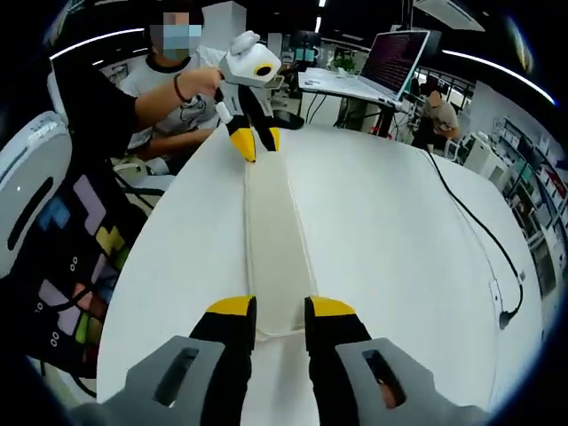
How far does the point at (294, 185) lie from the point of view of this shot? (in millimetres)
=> around 274 millimetres
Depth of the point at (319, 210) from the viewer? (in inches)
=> around 9.6 inches
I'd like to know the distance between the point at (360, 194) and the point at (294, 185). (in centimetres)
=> around 10.4 centimetres
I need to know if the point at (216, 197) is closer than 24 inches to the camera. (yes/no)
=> yes
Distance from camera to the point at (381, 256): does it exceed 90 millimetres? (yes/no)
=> yes
